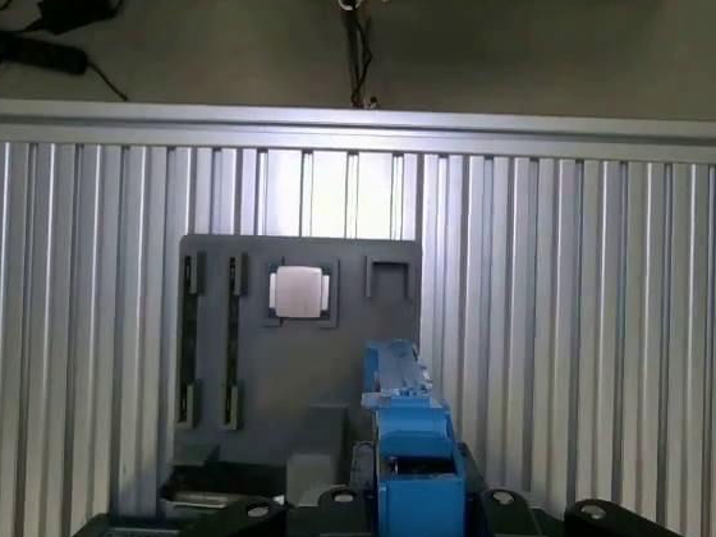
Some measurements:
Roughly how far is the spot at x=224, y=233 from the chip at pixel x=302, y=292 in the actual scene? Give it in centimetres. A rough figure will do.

9 cm

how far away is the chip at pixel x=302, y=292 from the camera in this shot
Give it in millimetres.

413 mm

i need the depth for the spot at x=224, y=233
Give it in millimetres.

435 mm

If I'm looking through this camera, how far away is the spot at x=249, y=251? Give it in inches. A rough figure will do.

17 in

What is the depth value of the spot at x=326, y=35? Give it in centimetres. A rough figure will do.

128 cm

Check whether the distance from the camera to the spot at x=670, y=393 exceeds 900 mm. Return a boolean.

False

